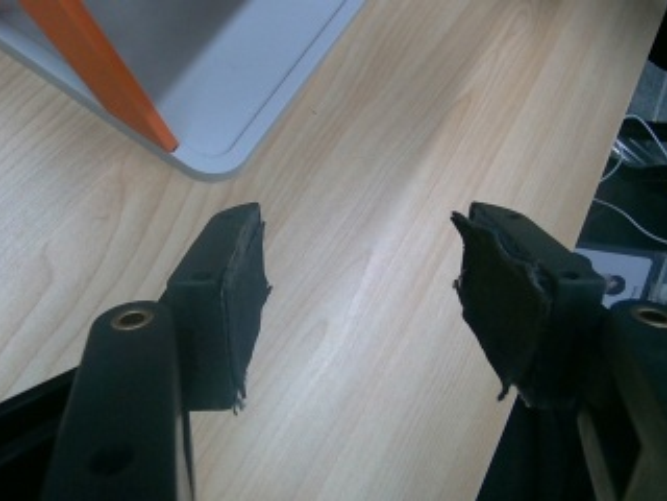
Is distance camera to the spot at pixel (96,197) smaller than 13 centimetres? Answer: No.
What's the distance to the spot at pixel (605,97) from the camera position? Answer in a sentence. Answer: Measured from the camera, the spot at pixel (605,97) is 36.5 centimetres away.
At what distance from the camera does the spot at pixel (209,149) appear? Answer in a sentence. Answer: The spot at pixel (209,149) appears at a camera distance of 24.0 centimetres.
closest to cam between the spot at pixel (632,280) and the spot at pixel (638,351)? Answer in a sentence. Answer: Between the spot at pixel (632,280) and the spot at pixel (638,351), the one that comes first in depth is the spot at pixel (638,351).
